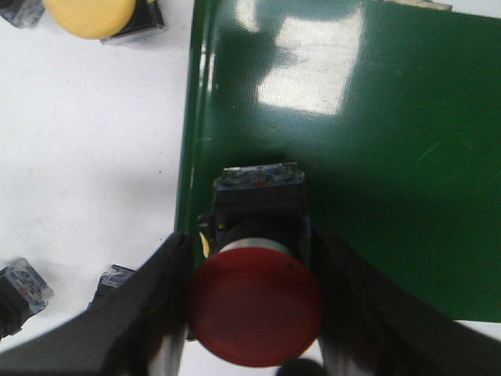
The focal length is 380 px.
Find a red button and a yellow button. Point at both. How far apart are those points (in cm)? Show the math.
Red button: at (254, 301), depth ≈ 9.8 cm
Yellow button: at (88, 19), depth ≈ 16.1 cm
Offset in the image plane ≈ 11.8 cm
Depth offset = 16.1 - 9.8 = 6.3 cm
Distance = √(offset in the image plane² + depth offset²) = √(11.8² + 6.3²) = 13.4 cm
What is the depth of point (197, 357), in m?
0.288
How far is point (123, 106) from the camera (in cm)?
24.2
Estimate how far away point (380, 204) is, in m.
0.186
